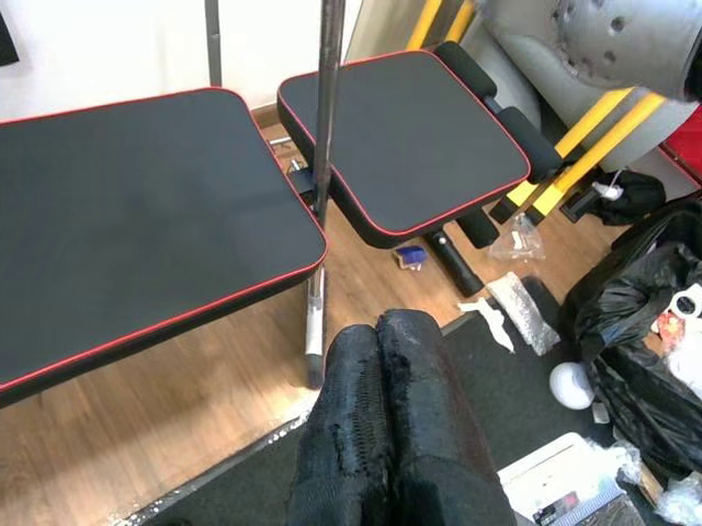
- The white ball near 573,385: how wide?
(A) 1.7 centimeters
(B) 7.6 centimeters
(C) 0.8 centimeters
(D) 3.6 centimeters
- B
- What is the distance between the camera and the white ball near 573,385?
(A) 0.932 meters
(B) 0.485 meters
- A
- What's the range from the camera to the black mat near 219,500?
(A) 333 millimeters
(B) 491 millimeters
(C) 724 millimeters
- C
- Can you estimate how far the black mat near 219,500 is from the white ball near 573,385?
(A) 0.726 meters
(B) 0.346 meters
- A
